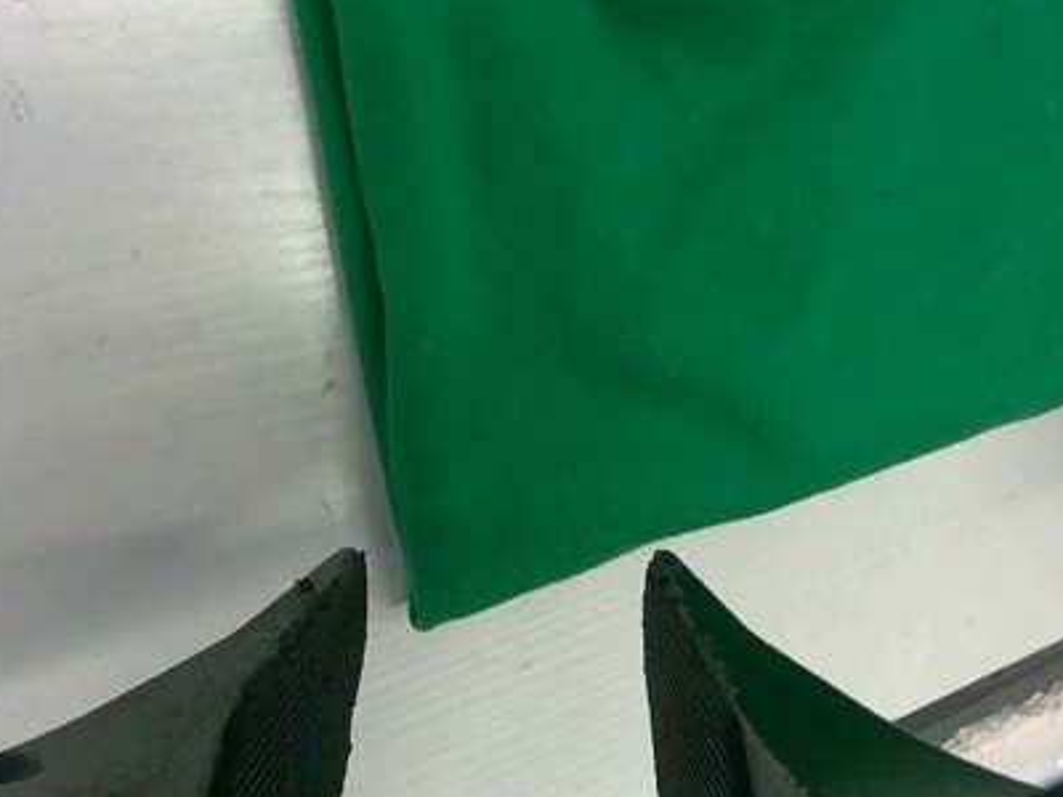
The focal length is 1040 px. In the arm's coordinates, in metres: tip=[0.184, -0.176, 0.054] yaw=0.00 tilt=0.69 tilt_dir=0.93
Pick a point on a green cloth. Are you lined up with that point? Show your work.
Green cloth: at (779, 147)
Where the gripper would land if lowered straight down: (402, 529)
Gap right in the image ≈ 0.077 m
Gap up in the image ≈ 0.064 m
Image right, in the arm's axes = (cos(yaw), sin(yaw)) = (cos(0.00), sin(0.00)) = (1.000, 0.000)
Image up, in the arm's axes = (-sin(yaw), cos(yaw)) = (0.000, 1.000)
Move = gap right * image right + gap up * image up = 0.077 * (1.000, 0.000) + 0.064 * (0.000, 1.000) = (0.077, 0.064) m
Target = tip + move = (0.184, -0.176) + (0.077, 0.064) = (0.261, -0.112) m
Length of the move = sqrt(0.077^2 + 0.064^2) = 0.100 m
Lined up (within 0.02 m)? 0.100 >= 0.02, so no
